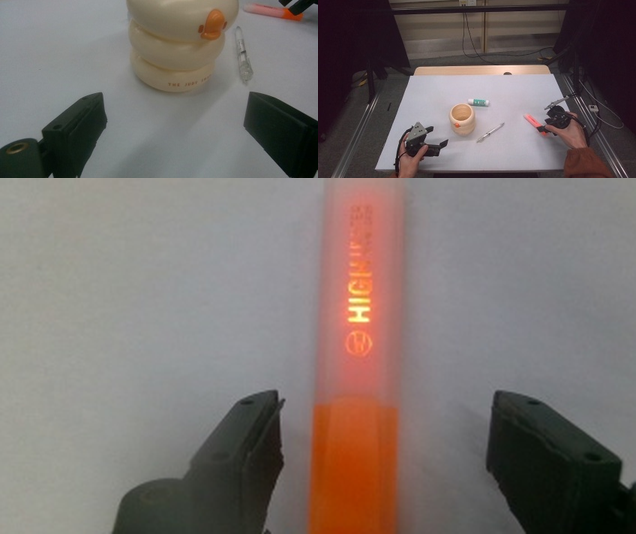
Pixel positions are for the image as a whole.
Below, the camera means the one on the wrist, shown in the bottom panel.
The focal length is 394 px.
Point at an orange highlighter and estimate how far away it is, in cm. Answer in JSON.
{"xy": [356, 358], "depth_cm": 11.0}
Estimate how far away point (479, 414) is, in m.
0.119
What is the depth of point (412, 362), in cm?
12.3
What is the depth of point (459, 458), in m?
0.118
